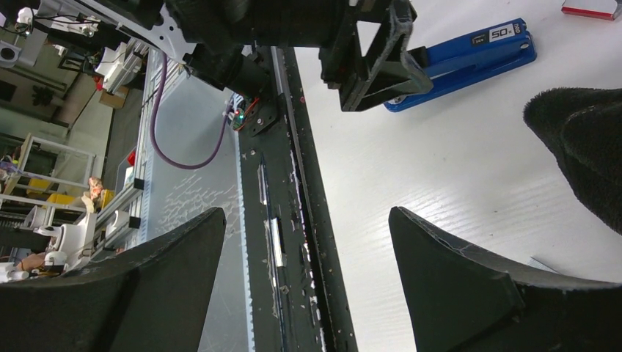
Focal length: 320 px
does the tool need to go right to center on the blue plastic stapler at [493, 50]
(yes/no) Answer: yes
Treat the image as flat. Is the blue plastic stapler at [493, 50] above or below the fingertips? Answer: above
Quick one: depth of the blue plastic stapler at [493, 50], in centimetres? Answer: approx. 28.3 cm
